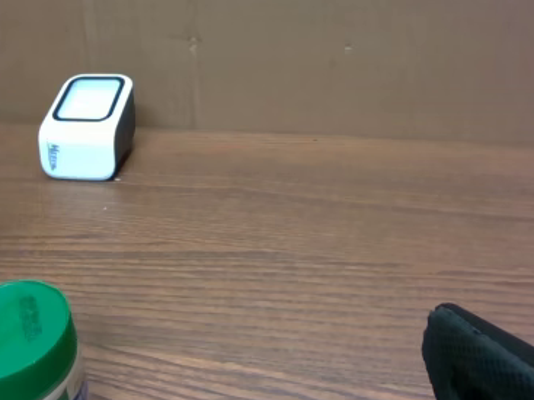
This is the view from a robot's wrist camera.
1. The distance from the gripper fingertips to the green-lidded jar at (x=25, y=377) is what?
15.7 cm
